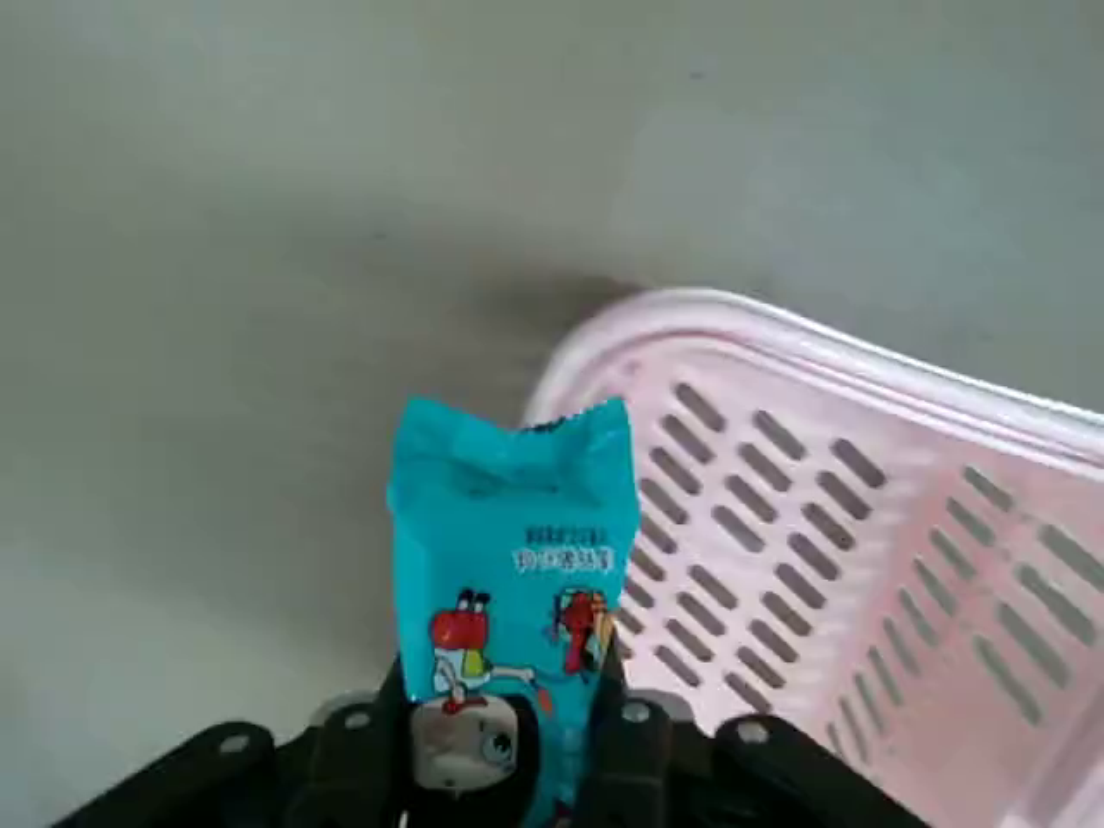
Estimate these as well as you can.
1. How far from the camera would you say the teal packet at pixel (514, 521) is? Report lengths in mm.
122 millimeters
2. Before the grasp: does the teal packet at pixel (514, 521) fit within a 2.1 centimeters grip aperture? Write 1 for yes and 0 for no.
0
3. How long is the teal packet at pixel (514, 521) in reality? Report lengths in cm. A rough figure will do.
7 centimeters
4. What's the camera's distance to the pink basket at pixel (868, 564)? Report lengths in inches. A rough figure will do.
13 inches
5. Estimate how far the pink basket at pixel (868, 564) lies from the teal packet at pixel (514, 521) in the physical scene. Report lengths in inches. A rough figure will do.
11 inches
